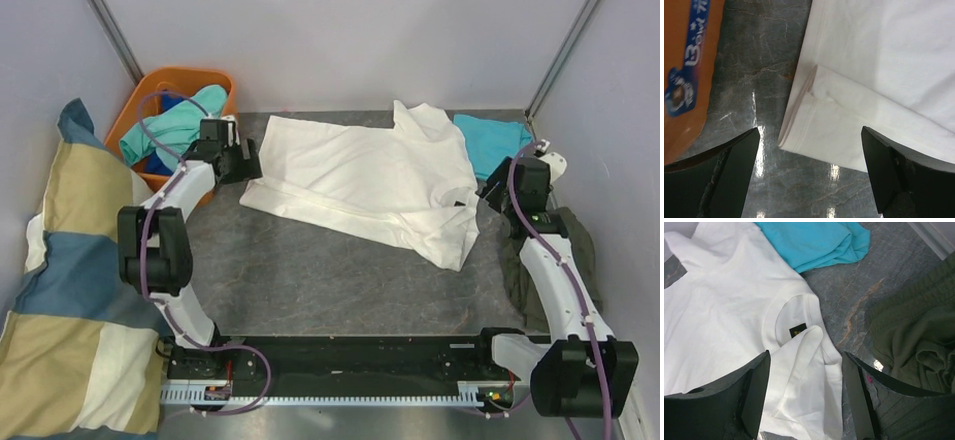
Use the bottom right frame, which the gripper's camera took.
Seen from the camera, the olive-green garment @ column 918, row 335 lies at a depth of 21.8 centimeters.
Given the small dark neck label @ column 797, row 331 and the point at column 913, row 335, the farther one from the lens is the small dark neck label @ column 797, row 331.
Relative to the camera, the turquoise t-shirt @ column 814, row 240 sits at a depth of 32.4 centimeters.
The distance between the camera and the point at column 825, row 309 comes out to 32.6 centimeters.
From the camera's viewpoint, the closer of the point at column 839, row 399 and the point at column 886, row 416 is the point at column 886, row 416.
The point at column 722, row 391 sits 7.1 centimeters from the camera.
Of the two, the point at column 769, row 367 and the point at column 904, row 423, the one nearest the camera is the point at column 904, row 423.
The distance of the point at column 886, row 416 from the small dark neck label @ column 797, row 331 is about 26.6 centimeters.
